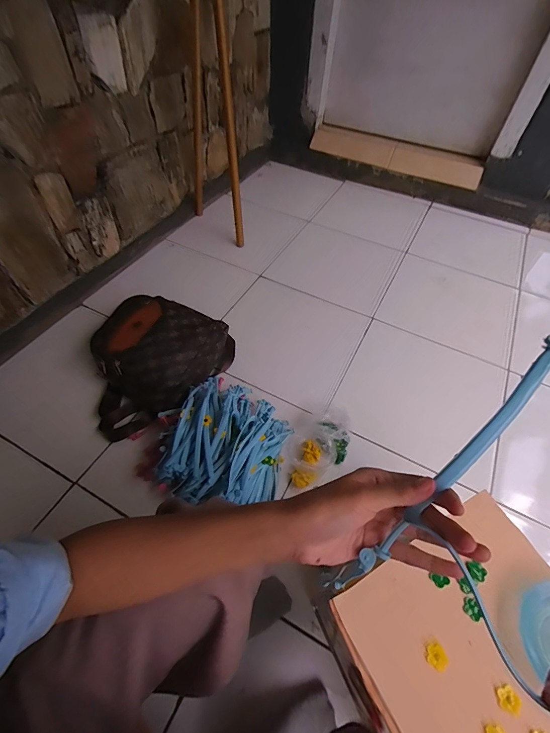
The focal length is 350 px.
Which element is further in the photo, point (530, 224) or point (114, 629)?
point (530, 224)

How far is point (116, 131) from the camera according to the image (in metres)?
0.919

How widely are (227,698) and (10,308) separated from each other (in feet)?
2.982

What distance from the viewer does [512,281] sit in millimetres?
1106

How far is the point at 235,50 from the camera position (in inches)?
46.32

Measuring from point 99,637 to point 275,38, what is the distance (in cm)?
175.7

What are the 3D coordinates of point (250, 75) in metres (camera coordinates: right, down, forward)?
(-0.091, -1.083, 1.289)

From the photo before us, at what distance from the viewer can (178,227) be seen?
1211 millimetres

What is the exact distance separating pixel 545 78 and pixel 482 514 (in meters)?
1.393

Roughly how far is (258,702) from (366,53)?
1924 millimetres

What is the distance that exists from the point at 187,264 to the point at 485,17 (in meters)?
1.233

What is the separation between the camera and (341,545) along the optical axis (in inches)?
10.29

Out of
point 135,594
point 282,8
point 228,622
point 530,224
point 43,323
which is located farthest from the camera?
point 530,224

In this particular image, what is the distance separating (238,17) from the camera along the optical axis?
3.708 feet

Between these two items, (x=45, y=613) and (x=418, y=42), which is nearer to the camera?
(x=45, y=613)

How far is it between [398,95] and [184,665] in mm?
1734

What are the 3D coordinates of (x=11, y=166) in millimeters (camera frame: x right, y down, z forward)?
(-545, -415, 718)

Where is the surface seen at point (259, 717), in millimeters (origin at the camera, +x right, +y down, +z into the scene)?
(-23, 516, 510)

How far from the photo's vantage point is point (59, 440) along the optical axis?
0.807 meters

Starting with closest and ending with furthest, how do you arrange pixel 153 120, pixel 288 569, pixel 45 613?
pixel 45 613, pixel 288 569, pixel 153 120

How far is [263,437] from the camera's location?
68.9 cm

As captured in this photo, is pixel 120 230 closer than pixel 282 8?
Yes

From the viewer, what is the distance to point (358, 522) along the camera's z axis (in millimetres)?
248
